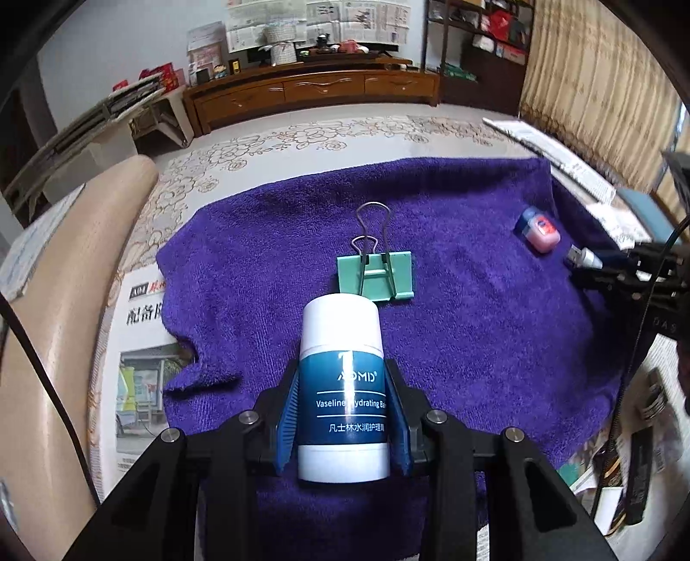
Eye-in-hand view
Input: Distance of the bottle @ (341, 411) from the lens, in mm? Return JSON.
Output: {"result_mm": 85}
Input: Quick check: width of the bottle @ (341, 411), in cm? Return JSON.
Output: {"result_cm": 3.2}
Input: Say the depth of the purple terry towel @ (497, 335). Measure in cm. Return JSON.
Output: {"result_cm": 13.4}
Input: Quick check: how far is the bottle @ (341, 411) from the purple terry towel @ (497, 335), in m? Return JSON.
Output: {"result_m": 0.104}
